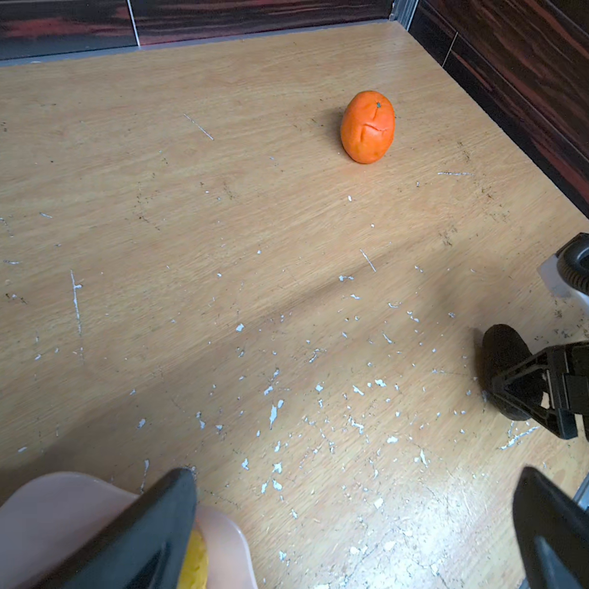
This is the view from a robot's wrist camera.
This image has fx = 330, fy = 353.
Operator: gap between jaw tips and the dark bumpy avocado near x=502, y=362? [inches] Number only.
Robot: 11.3
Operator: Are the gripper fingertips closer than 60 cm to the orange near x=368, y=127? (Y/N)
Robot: Y
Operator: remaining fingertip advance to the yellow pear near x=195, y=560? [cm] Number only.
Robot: 3.1
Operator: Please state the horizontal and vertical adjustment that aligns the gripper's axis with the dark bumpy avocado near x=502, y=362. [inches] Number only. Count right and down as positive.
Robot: [6.5, 4.7]
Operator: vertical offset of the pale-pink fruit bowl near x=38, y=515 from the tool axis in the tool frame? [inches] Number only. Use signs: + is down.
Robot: 3.6
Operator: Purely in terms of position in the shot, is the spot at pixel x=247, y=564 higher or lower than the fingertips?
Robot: lower
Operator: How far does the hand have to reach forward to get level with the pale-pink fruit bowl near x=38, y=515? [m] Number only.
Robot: 0.045
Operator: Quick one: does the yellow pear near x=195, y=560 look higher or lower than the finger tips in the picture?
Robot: lower
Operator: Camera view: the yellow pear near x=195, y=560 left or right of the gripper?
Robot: left
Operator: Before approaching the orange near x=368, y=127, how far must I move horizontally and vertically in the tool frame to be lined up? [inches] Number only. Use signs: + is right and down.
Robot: [1.4, -3.0]
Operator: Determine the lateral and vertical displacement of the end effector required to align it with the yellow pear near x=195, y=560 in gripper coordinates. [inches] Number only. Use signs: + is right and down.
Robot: [-3.0, 4.1]
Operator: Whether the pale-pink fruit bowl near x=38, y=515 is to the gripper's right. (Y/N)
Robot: N
